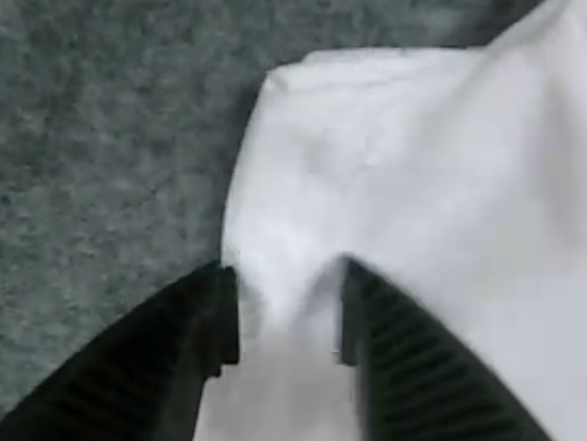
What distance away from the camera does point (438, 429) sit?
93 mm

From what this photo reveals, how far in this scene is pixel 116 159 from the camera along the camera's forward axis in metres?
0.12

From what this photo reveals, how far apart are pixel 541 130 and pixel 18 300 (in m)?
0.10

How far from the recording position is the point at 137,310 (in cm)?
11.8

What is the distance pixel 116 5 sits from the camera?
4.14 inches

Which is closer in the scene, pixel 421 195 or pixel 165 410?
pixel 165 410

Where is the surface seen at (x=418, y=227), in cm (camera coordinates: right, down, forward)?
(2.1, 0.1, 12.3)

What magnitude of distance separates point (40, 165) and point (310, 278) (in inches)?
1.97

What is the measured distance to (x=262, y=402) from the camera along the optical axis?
142mm

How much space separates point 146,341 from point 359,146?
45 millimetres

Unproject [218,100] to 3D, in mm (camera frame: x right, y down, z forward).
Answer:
(-12, -19, 112)

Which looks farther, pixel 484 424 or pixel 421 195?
pixel 421 195

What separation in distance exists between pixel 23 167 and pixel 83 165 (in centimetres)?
1.0

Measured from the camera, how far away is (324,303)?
5.15 inches

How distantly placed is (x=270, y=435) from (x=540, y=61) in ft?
0.29

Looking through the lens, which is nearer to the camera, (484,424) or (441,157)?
(484,424)

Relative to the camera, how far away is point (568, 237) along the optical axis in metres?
0.12

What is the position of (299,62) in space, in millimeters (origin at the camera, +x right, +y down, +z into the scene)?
(1, -24, 109)

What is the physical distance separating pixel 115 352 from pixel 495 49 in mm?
72

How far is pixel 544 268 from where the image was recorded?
0.409ft

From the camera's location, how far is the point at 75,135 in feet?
0.38
